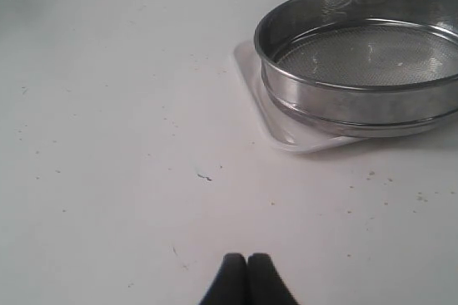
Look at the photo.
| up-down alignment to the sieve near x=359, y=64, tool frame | 3.1 centimeters up |
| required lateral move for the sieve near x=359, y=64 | right |
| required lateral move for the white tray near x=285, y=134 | right |
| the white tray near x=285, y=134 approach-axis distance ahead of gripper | 24.1 centimeters |
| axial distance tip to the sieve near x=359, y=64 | 31.7 centimeters |
